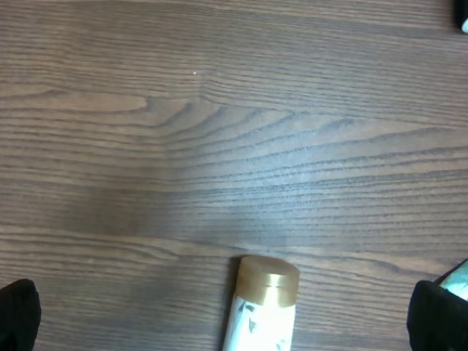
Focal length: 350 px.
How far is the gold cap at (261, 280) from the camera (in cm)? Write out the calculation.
True span ~ 4.6 cm
Opposite edges: (237, 276), (297, 287)
Span in the image = sqrt((297 - 237)**2 + (287 - 276)**2) = 61 px
Distance = focal length * true span / span in the image = 350 * 4.6 / 61 = 26.4 cm
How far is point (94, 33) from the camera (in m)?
0.313
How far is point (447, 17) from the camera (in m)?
0.326
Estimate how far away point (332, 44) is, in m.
0.320
